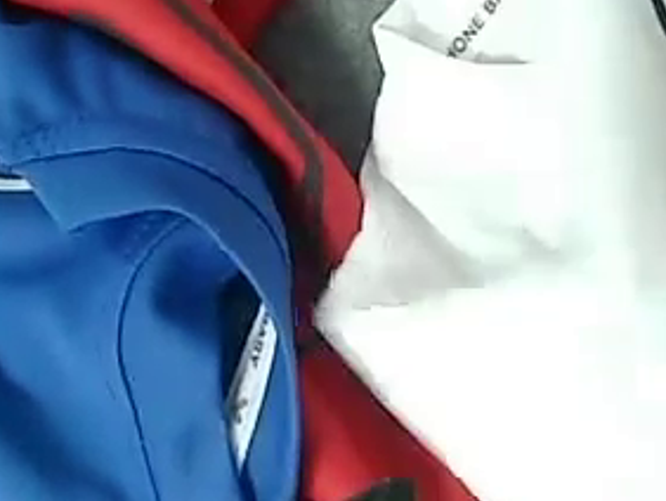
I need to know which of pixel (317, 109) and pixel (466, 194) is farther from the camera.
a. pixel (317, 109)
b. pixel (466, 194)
a
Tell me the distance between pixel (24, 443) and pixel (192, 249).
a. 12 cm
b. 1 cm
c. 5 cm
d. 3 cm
c
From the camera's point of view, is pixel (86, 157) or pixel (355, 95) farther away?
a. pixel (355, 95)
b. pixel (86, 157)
a
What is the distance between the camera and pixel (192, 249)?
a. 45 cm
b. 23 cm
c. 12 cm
b
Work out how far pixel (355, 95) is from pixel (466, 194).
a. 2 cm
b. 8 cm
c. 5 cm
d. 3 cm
c
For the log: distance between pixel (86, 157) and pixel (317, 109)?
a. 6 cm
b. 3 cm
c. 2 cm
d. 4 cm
a
